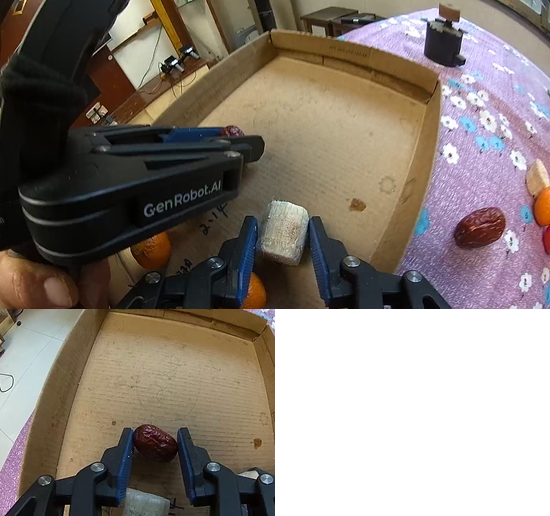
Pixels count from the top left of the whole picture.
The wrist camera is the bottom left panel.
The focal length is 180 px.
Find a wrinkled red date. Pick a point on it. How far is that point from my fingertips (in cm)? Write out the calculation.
Where the fingertips would meet: at (154, 433), depth ≈ 13.1 cm
Wrinkled red date: at (155, 442), depth ≈ 10.7 cm
Ahead = object depth − fingertip depth = 10.7 − 13.1 = -2.4 cm
Right of the fingertips ≈ 0.1 cm
Down from the fingertips ≈ 0.0 cm
Total distance = √(ahead² + right² + down²) = √((-2.4)² + 0.1² + 0.0²) = 2.4 cm
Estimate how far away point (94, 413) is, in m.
0.136
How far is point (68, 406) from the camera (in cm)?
13.2
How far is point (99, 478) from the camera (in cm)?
7.2
